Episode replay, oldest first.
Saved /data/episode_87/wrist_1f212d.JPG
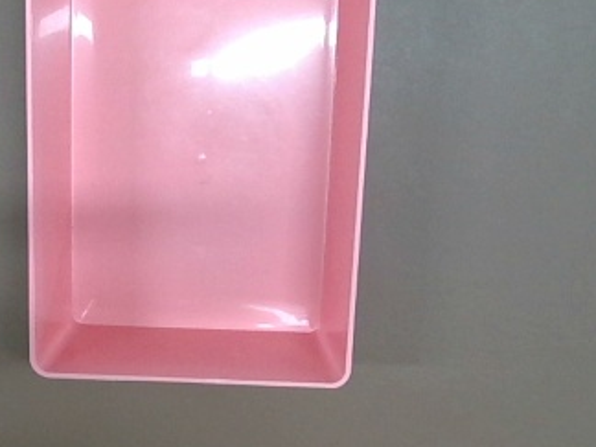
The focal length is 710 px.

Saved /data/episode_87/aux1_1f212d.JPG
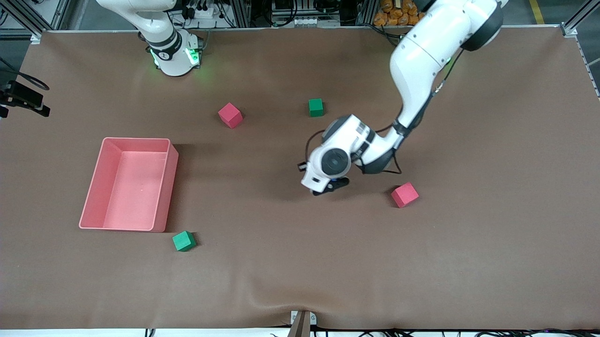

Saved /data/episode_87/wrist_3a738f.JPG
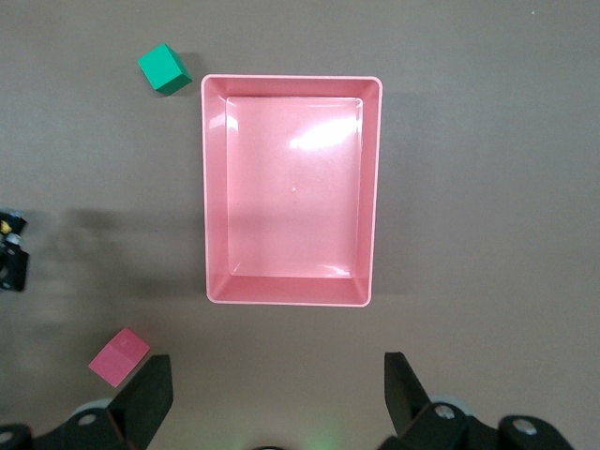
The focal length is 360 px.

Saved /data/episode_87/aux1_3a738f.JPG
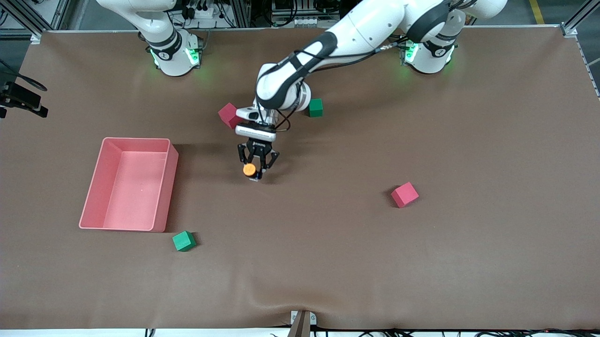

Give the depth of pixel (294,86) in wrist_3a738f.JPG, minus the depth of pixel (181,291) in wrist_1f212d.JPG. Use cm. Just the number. -9.6
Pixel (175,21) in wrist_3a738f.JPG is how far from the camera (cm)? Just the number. 55.7
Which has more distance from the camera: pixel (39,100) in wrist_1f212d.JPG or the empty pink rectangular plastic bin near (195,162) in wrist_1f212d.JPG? empty pink rectangular plastic bin near (195,162) in wrist_1f212d.JPG
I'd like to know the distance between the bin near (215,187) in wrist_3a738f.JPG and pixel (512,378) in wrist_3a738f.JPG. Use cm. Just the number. 62.2
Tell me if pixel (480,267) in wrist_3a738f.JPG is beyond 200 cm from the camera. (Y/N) N
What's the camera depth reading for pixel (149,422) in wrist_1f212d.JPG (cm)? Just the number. 63.3
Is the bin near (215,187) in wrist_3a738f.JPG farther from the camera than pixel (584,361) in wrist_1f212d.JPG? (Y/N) N
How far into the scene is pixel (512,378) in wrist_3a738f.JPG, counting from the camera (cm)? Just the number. 65.4
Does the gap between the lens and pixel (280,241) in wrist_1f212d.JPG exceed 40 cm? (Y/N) Y
